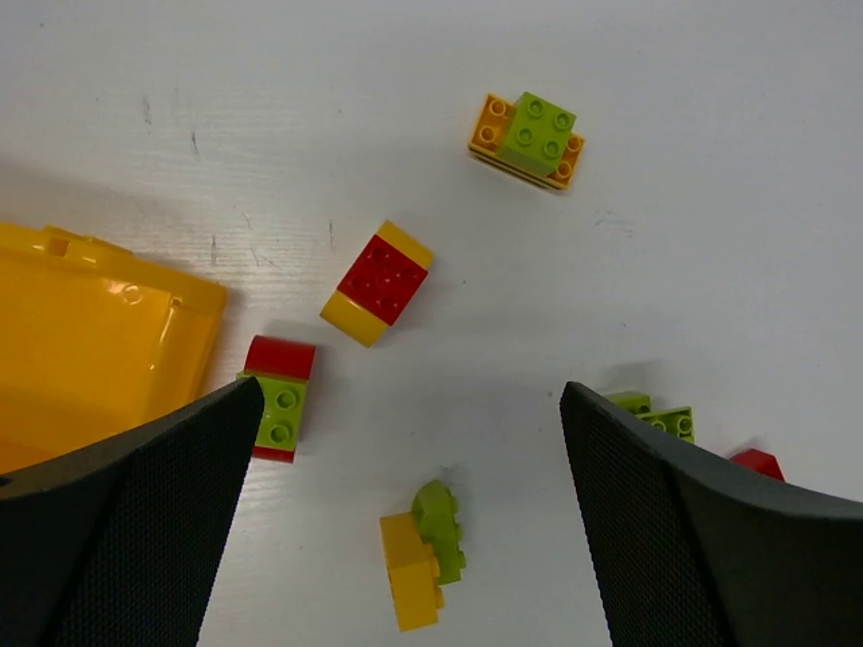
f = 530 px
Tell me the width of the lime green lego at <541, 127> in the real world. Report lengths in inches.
About 1.2 in.

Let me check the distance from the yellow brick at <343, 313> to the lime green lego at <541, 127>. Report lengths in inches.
About 5.6 in.

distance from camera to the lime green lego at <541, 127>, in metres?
About 0.277 m.

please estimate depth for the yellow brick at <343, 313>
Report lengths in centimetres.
About 26.0 cm.

